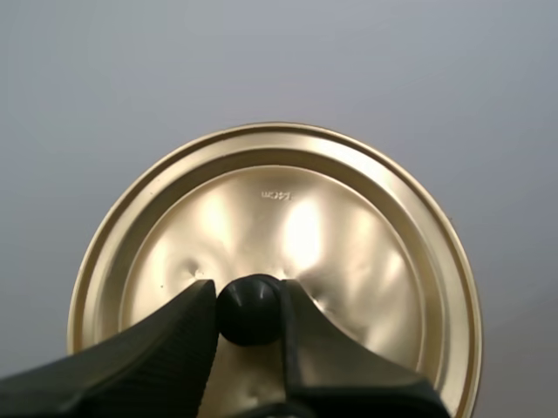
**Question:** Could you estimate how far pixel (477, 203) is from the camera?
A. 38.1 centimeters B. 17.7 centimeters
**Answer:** A

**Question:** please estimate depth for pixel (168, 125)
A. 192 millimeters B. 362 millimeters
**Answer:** B

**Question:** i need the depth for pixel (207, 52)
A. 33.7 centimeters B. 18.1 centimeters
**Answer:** A

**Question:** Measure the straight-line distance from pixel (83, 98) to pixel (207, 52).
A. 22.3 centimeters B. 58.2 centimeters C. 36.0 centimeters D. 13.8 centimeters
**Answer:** D

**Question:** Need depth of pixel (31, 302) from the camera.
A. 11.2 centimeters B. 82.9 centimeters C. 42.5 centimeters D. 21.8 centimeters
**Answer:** C

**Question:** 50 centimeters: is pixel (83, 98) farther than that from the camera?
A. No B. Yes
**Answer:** A

